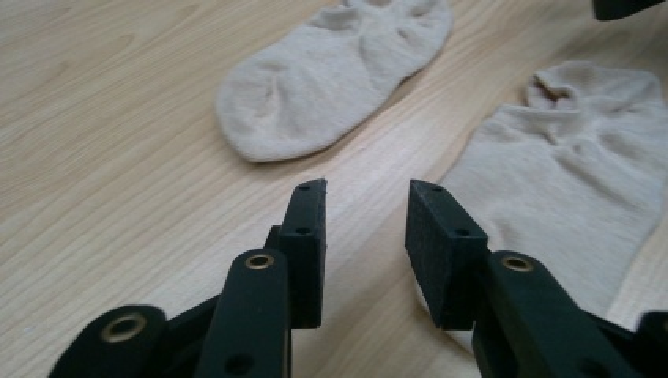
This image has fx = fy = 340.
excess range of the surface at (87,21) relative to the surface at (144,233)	9 cm
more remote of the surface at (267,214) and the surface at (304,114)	the surface at (304,114)
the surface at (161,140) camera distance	18 cm
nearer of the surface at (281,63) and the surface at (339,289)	the surface at (339,289)
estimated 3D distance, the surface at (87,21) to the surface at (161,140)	14 cm
